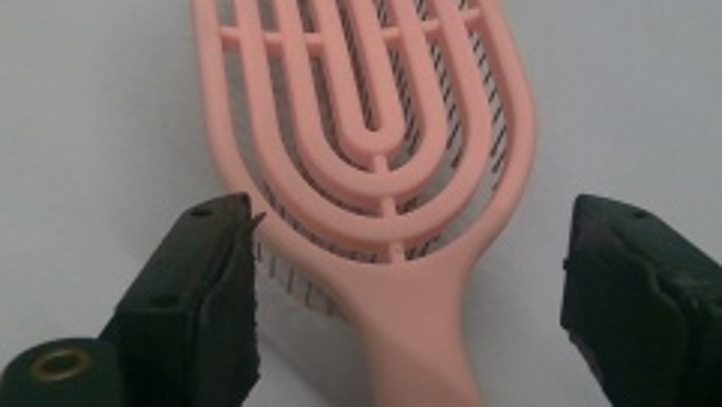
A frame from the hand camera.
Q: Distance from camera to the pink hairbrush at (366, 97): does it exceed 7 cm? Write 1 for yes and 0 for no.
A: 1
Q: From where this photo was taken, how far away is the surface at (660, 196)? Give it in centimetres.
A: around 19.7 cm
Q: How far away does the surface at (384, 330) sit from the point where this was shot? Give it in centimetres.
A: around 12.3 cm
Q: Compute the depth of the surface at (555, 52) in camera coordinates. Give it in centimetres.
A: around 21.6 cm
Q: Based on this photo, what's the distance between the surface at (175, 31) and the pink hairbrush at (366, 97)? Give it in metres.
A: around 0.074 m
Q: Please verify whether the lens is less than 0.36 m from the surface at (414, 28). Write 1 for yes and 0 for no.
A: 1
